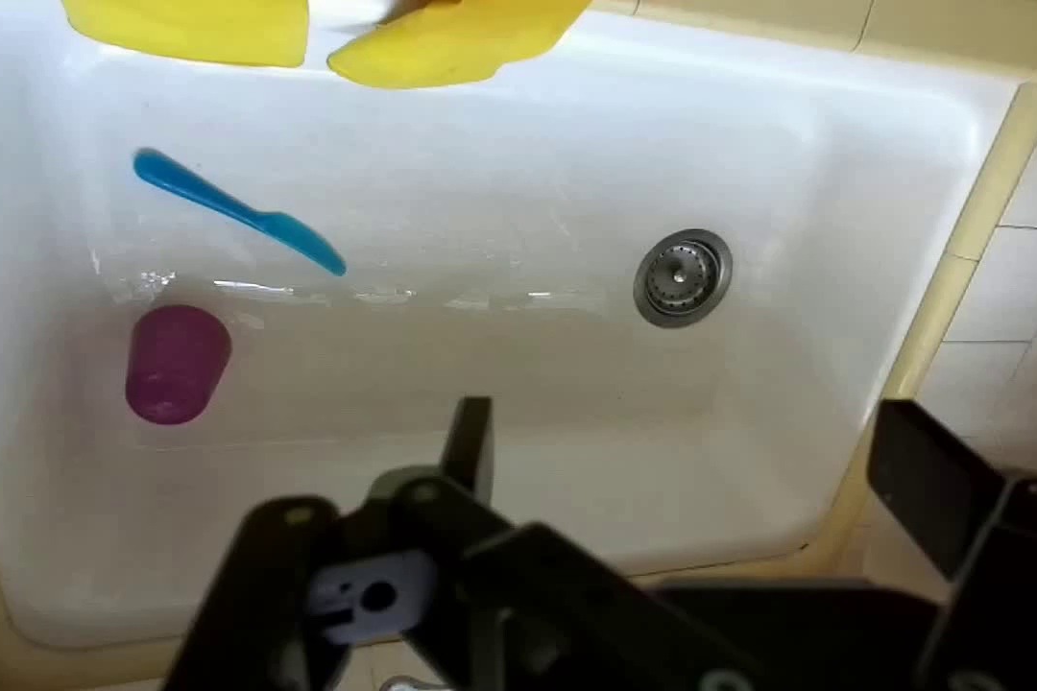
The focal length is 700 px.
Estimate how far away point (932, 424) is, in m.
0.14
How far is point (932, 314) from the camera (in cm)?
62.0
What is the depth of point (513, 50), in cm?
43.3
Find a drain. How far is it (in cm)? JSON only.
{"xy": [683, 276], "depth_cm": 73.7}
